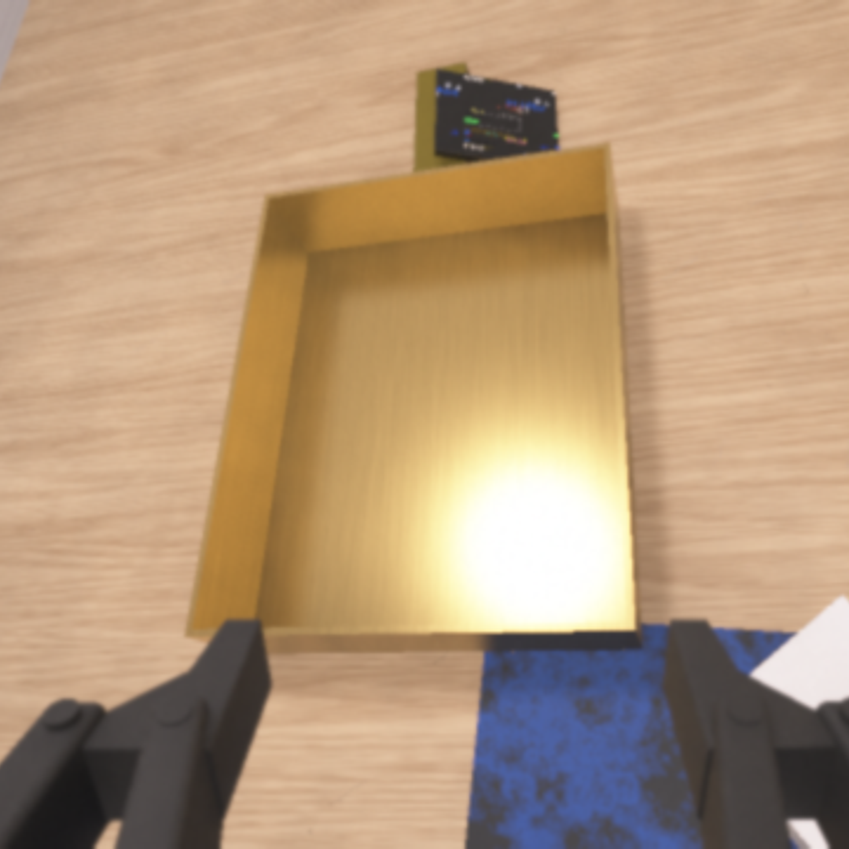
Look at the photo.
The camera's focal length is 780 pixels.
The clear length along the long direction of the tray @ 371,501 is 246 mm.
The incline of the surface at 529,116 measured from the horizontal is 27°.
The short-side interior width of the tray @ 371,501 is 194 mm.
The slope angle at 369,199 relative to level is 90°.
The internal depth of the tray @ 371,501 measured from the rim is 52 mm.
